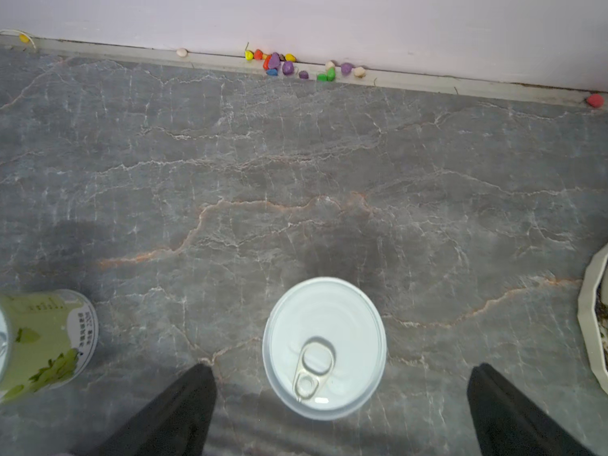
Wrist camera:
<question>How distant is the green-labelled can from the gripper fingertips?</question>
<answer>0.230 m</answer>
